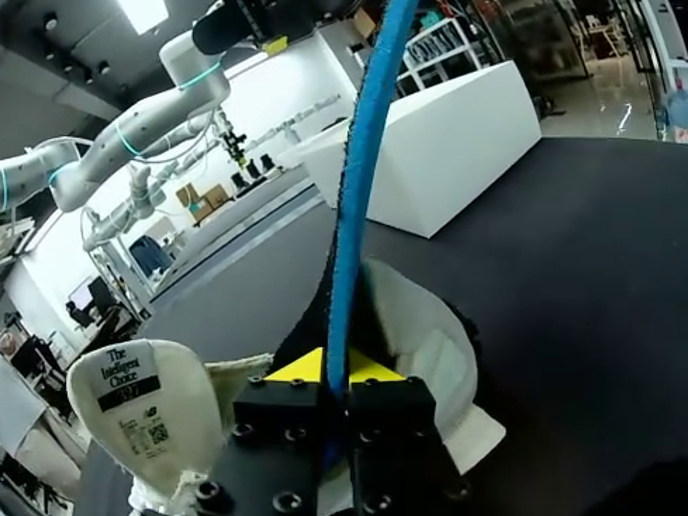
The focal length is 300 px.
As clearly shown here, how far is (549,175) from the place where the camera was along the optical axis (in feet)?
0.997

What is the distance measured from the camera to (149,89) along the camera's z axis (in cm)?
339.2

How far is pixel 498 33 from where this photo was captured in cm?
221.8

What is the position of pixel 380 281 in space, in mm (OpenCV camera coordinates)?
(16, 11, 130)

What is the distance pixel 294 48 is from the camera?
396.6cm

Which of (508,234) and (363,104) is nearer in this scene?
(363,104)

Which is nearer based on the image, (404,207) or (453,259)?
(453,259)

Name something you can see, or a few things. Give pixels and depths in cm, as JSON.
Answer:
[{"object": "insole", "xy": [366, 149], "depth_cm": 6.9}]

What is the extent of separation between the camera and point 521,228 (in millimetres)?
264

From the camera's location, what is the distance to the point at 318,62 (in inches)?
162.57

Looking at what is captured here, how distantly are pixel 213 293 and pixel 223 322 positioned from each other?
7.72 inches

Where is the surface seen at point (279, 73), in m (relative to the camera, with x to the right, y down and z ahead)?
(-1.030, -2.948, 4.000)

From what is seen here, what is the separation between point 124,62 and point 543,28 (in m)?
6.396

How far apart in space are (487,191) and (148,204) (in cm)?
162.6

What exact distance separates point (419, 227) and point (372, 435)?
298 mm

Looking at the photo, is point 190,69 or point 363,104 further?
point 190,69

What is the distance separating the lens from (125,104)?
327.9 centimetres

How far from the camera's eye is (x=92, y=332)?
50.67 inches
